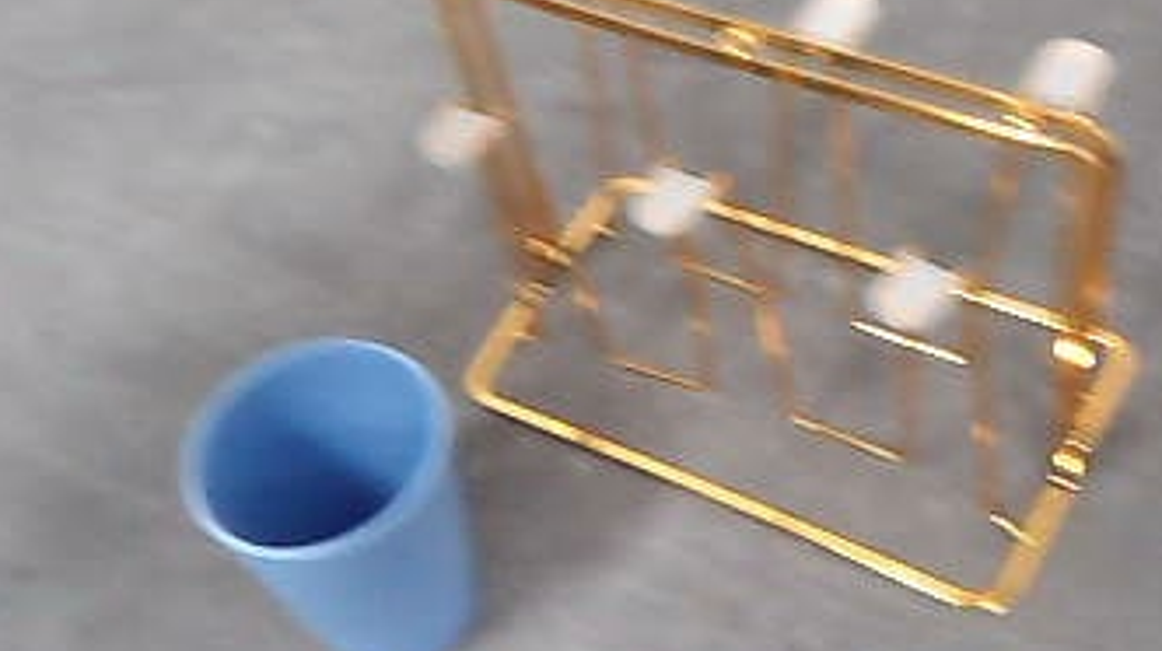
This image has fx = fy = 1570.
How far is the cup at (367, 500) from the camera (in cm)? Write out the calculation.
Physical size ≈ 11.4 cm
Opposite edges: (237, 375), (474, 603)
Size in pixels = √((474 − 237)² + (603 − 375)²) = 329 px
Distance from the camera = focal length × physical size ÷ size in pixels = 1570 × 11.4 ÷ 329 = 54.4 cm
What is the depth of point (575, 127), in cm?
70.6
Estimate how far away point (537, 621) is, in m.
0.567
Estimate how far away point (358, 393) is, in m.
0.527
